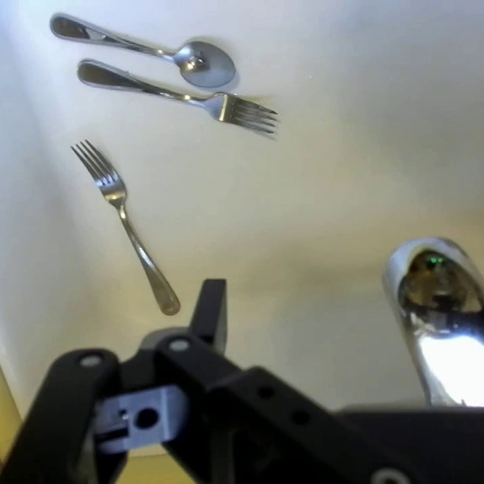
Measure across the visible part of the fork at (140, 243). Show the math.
Actual size ~ 21.3 cm
Endpoints: (83, 140), (178, 310)
Size in the image = sqrt((178 - 83)**2 + (310 - 140)**2) = 195 px
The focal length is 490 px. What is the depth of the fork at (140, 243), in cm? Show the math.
Distance from the camera = focal length * actual size / size in the image = 490 * 21.3 / 195 = 53.5 cm
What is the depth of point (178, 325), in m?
0.575
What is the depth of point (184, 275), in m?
0.561
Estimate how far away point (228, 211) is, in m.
0.534
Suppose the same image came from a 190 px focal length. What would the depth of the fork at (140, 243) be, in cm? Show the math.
Distance from the camera = focal length * actual size / size in the image = 190 * 21.3 / 195 = 20.8 cm
